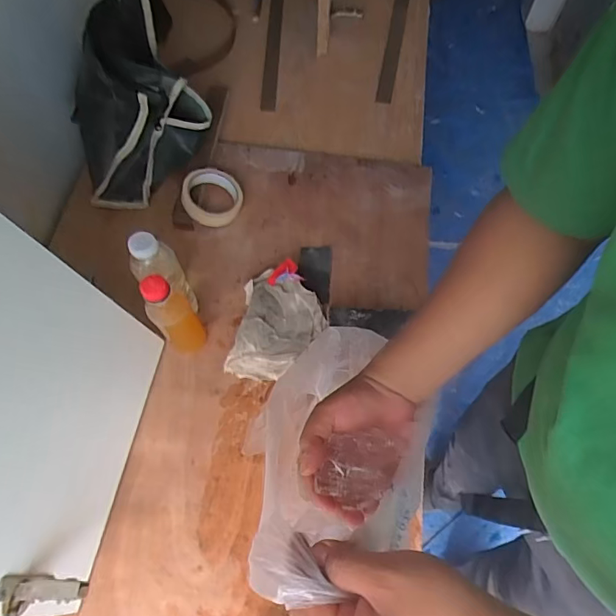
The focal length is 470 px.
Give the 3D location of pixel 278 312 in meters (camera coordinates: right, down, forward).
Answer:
(-0.044, 0.008, 0.700)

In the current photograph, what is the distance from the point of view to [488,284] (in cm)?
39.3

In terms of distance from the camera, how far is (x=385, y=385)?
438 mm

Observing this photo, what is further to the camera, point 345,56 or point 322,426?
point 345,56

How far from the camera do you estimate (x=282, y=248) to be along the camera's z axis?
0.779m

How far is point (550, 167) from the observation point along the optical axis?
0.320 metres

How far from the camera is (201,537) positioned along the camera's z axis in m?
0.587

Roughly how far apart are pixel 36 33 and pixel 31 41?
14 millimetres

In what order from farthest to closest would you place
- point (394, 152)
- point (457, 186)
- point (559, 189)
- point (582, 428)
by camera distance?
1. point (457, 186)
2. point (394, 152)
3. point (559, 189)
4. point (582, 428)

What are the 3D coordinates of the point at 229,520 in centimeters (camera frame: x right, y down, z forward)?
(-10.0, 27.2, 59.6)

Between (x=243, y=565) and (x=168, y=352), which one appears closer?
(x=243, y=565)

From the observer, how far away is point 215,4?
105.0cm

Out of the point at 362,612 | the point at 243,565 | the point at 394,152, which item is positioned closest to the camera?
the point at 362,612

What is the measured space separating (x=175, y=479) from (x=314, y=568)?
0.378 meters

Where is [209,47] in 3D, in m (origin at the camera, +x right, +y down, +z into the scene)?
(-0.228, -0.610, 1.126)

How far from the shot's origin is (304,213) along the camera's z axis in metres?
0.800

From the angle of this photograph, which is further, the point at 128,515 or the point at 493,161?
the point at 493,161

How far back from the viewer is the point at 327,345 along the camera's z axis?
1.684 feet

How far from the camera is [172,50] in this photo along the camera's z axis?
112.9 centimetres

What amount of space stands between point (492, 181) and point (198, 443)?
134.1cm

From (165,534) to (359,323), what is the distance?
379 mm

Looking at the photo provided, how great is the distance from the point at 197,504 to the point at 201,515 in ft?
0.047

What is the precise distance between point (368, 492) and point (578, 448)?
0.564ft
